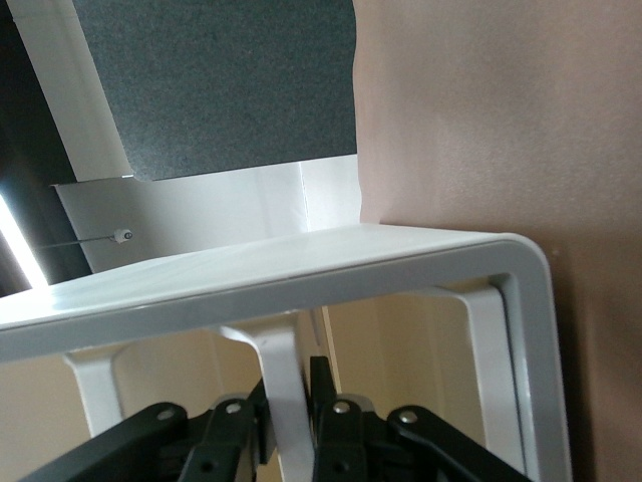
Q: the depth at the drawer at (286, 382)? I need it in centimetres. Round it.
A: 12 cm
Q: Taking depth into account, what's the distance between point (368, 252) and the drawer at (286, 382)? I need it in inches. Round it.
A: 2 in
